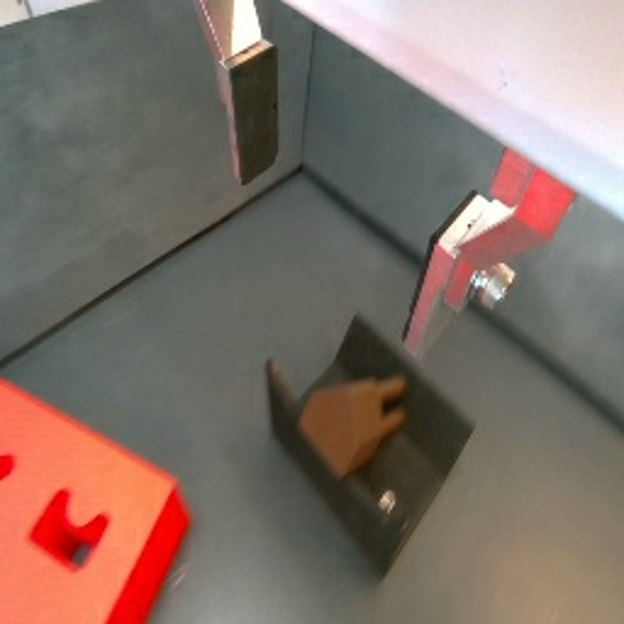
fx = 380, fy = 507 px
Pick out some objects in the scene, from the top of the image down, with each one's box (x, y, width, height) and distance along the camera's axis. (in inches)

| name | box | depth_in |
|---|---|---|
| black metal bracket | [266, 317, 207, 258] | 11.0 |
| brown plastic part | [297, 375, 110, 103] | 9.1 |
| red plastic block | [0, 380, 190, 244] | 9.4 |

